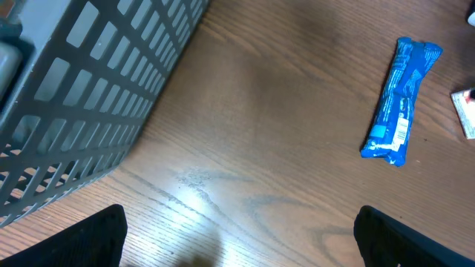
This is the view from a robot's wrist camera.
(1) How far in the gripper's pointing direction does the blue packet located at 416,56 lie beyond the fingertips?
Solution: 0.302 meters
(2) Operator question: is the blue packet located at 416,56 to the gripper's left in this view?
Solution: no
